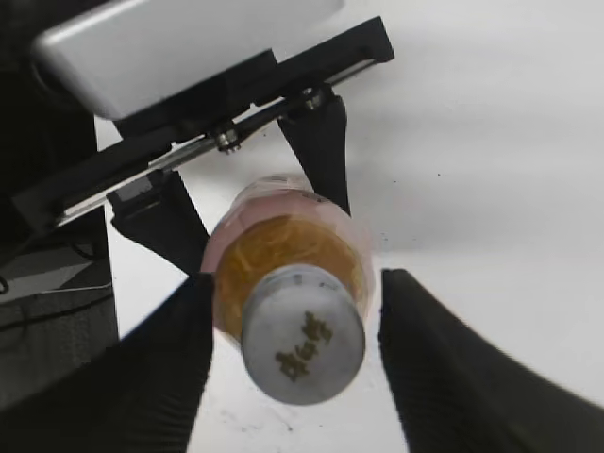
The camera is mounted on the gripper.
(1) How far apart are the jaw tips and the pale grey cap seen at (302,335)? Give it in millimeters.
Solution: 14 mm from the fingertips.
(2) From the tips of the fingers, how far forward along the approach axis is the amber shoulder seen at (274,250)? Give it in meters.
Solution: 0.024 m forward.
